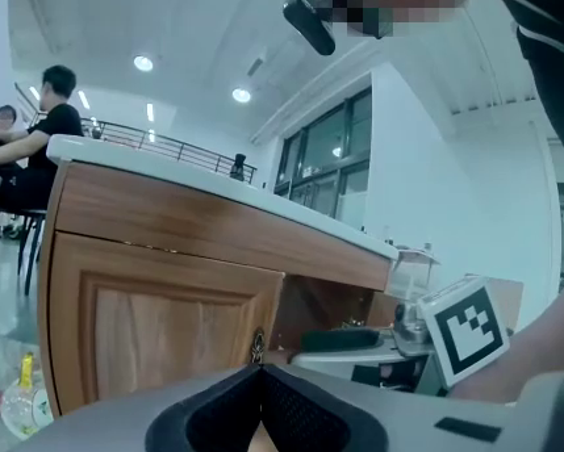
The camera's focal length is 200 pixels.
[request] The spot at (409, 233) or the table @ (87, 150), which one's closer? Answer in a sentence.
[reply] The table @ (87, 150) sits closer.
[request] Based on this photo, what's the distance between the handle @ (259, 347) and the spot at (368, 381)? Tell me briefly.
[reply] Around 0.154 m, point to point.
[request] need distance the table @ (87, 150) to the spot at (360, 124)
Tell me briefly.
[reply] Estimated: 4.884 m.
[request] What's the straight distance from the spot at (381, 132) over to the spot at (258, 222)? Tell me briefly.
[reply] Roughly 3.748 m in a straight line.
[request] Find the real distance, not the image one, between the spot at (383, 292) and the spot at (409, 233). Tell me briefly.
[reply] Roughly 2.436 m in a straight line.
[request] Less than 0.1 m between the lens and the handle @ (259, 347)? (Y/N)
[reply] N.
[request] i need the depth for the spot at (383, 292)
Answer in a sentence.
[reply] The spot at (383, 292) sits about 0.411 m away.
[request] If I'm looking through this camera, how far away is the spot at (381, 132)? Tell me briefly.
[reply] 3.175 m, roughly.
